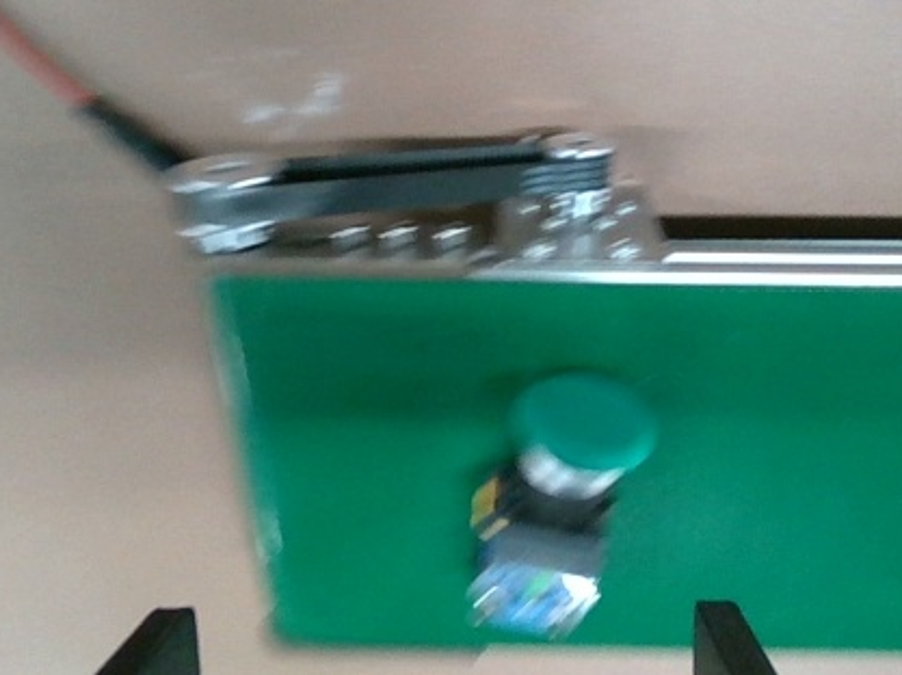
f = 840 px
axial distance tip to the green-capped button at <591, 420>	9.2 centimeters
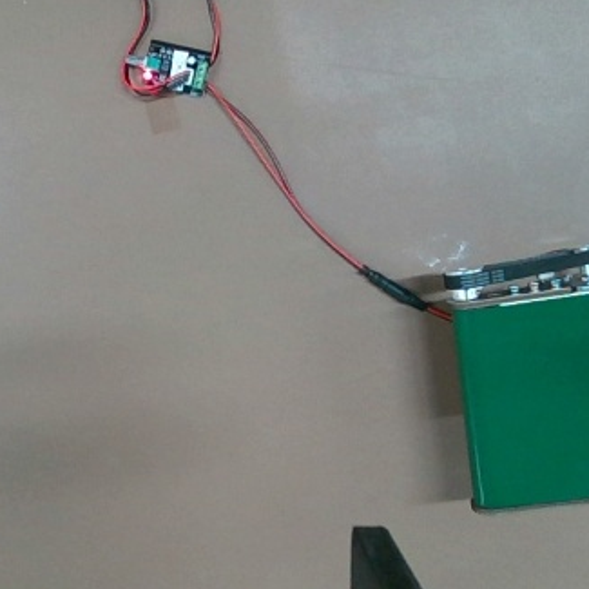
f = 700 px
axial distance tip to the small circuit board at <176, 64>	39.8 centimeters
